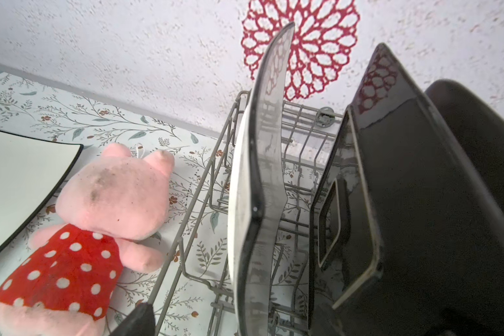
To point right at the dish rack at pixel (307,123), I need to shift 13.5 cm right and 1.2 cm up.
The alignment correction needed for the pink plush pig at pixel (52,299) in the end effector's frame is 13.7 cm left and 5.7 cm down.
